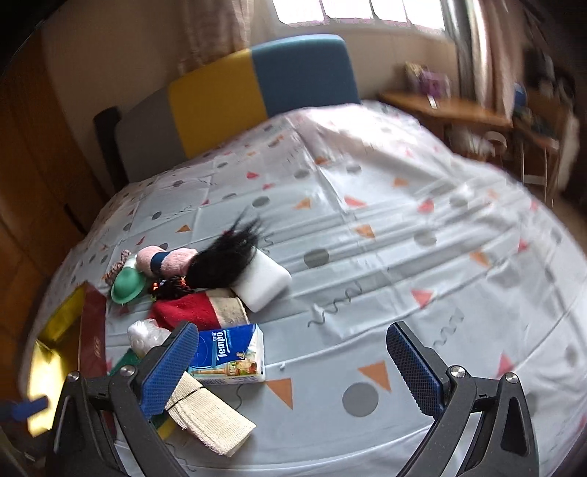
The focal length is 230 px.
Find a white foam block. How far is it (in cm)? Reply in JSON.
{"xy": [262, 281], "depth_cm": 24.1}
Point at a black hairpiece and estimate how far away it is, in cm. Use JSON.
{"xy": [224, 262], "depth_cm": 25.0}
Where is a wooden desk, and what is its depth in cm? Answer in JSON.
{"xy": [448, 110], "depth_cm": 55.8}
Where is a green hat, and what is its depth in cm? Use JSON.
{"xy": [127, 284], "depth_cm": 27.4}
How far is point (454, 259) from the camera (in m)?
0.218
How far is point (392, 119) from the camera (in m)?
0.545
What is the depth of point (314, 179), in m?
0.389
